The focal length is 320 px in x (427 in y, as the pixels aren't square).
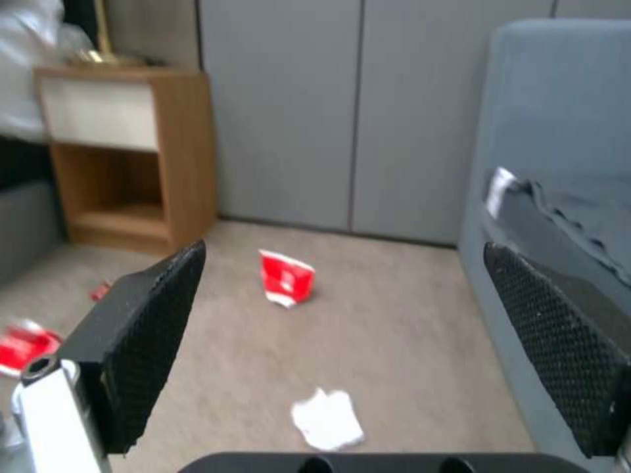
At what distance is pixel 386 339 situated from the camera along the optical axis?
2.676 feet

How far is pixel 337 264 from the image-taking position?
43.98 inches

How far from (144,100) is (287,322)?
0.631m

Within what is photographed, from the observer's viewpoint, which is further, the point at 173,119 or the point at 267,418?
the point at 173,119

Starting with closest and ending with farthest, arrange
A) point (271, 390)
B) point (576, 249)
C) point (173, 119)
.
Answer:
point (576, 249) < point (271, 390) < point (173, 119)

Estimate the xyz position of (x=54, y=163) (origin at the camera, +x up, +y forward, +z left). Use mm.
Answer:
(169, 1039, 852)

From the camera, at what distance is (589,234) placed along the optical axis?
0.489 meters

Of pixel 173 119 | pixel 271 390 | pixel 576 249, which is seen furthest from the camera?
pixel 173 119

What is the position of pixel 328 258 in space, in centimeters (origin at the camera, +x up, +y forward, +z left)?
(-6.6, 113.9, -4.1)

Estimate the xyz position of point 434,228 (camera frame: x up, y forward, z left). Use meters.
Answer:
(0.014, 1.252, -0.457)

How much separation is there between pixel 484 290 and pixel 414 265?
0.945 ft

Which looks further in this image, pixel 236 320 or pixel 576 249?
pixel 236 320

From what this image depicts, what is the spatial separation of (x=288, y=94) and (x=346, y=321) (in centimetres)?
67.1

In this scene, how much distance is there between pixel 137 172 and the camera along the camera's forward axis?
4.485 feet

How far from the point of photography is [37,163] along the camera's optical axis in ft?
3.261

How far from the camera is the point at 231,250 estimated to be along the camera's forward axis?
45.08 inches

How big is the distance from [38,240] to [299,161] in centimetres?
87.7

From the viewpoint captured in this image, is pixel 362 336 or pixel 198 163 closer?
pixel 362 336

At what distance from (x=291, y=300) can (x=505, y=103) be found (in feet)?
2.375

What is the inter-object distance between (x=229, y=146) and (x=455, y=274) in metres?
0.923

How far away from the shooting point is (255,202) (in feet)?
4.468

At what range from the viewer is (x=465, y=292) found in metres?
1.010

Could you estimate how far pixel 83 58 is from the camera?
101.3 cm
